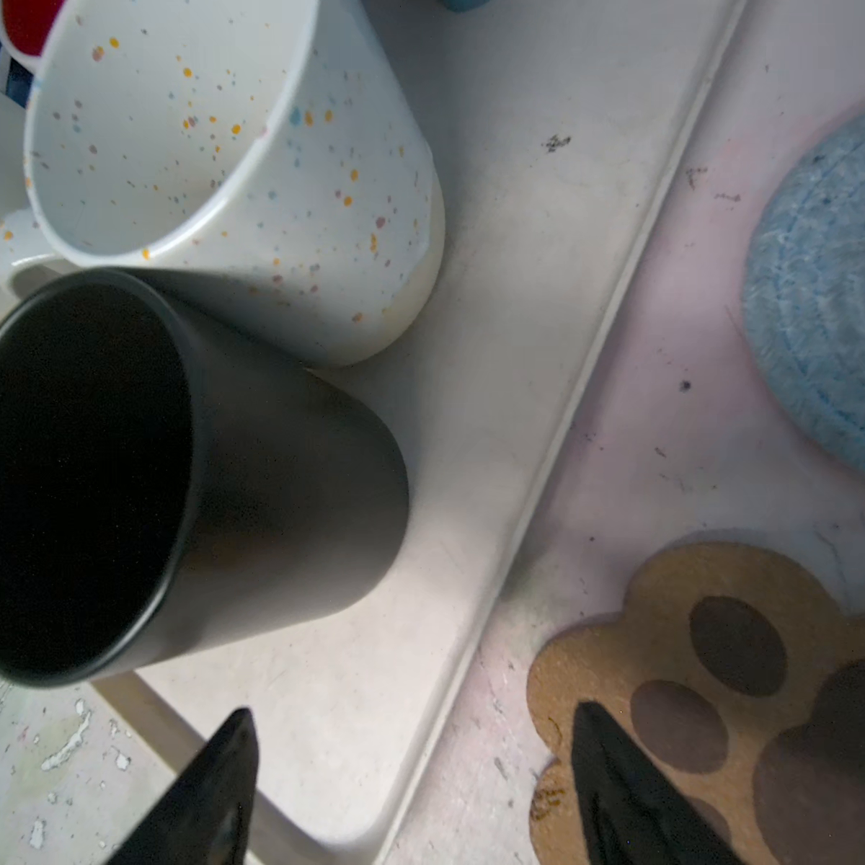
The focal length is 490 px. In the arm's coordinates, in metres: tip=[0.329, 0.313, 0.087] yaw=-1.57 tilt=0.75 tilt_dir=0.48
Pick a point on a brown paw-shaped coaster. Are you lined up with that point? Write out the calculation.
Brown paw-shaped coaster: pixel (755, 675)
Where the gripper would land if lowered straight down: (492, 657)
Gap right in the picture ~ 0.071 m
Gap up in the picture ~ 0.001 m
Picture right, in the arm's axes = (cos(yaw), sin(yaw)) = (cos(-1.57), sin(-1.57)) = (0.001, -1.000)
Picture up, in the arm's axes = (-sin(yaw), cos(yaw)) = (1.000, 0.001)
Move = gap right * picture right + gap up * picture up = 0.071 * (0.001, -1.000) + 0.001 * (1.000, 0.001) = (0.001, -0.071) m
Target = tip + move = (0.329, 0.313) + (0.001, -0.071) = (0.330, 0.242) m
Length of the move = sqrt(0.001**2 + (-0.071)**2) = 0.071 m
Lined up (within 0.02 m)? 0.071 >= 0.02, so no
